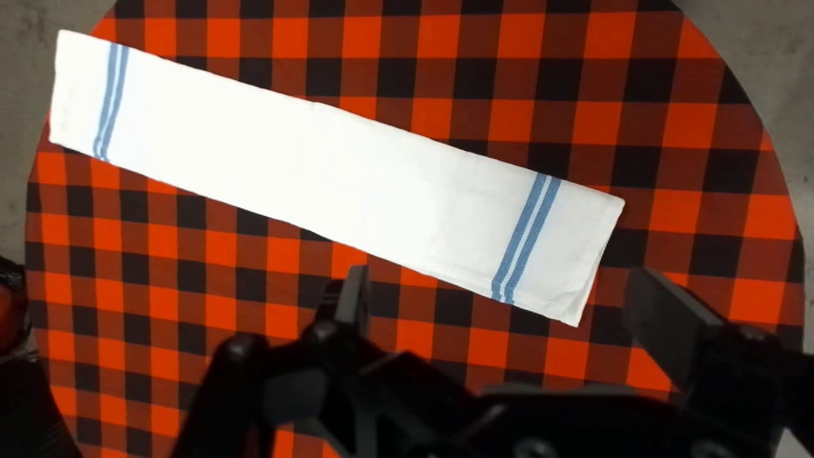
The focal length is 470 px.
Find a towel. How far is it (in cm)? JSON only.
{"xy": [481, 223], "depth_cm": 49.0}
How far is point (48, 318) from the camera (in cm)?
64.1
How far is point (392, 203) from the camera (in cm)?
50.7
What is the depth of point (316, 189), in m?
0.52
